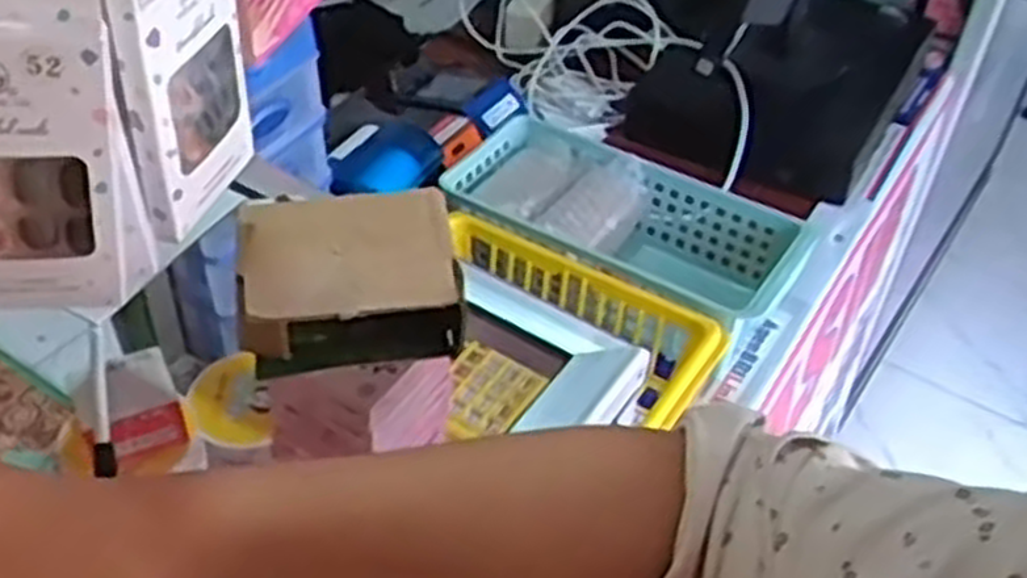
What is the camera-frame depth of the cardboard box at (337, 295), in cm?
50.1
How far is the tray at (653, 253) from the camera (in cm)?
88.9
